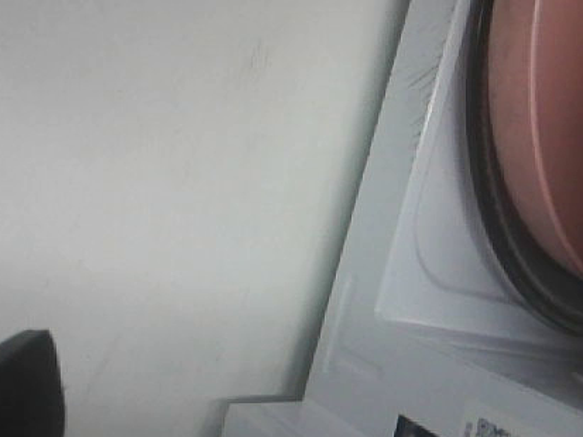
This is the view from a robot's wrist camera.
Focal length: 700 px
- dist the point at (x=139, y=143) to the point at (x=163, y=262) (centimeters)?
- about 4.6 cm
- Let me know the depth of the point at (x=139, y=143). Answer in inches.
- about 10.0 in
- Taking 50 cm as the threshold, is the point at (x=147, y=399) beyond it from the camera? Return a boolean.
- false
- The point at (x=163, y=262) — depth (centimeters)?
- about 26.6 cm
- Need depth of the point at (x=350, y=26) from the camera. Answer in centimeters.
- about 29.4 cm
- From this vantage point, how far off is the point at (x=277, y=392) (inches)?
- about 12.0 in
